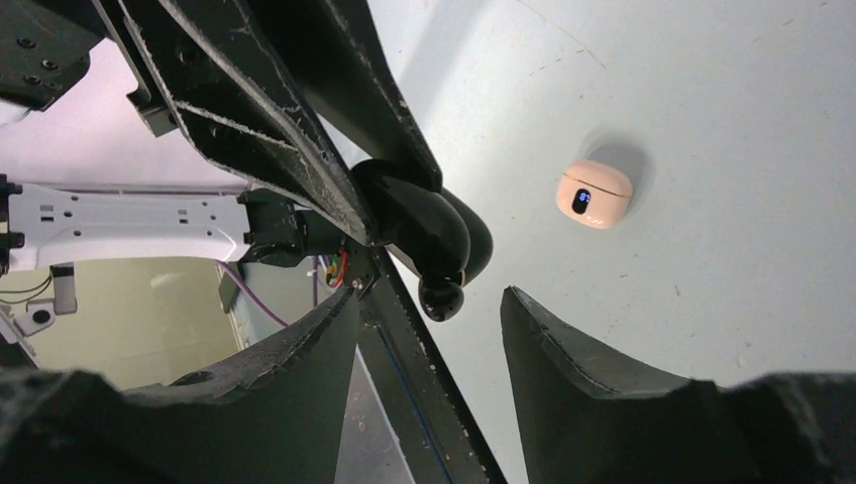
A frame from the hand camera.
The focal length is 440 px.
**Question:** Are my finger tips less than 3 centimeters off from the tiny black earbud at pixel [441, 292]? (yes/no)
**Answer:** Yes.

